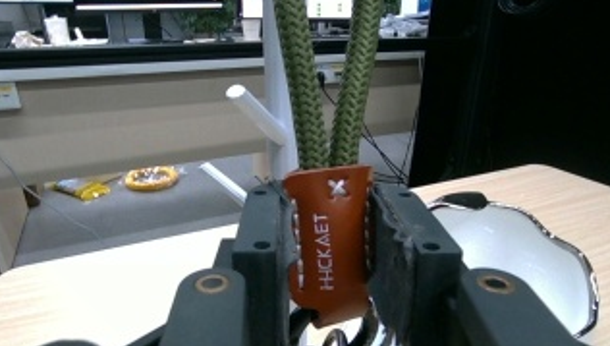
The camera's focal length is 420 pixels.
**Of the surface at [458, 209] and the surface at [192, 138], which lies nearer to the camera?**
The surface at [458, 209].

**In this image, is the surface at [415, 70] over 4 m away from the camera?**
No.

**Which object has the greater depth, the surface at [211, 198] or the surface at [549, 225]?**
The surface at [211, 198].

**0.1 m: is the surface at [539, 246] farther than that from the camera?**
Yes.

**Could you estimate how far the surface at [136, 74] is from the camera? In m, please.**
1.37 m.

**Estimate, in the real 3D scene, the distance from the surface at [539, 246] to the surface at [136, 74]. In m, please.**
1.34 m.

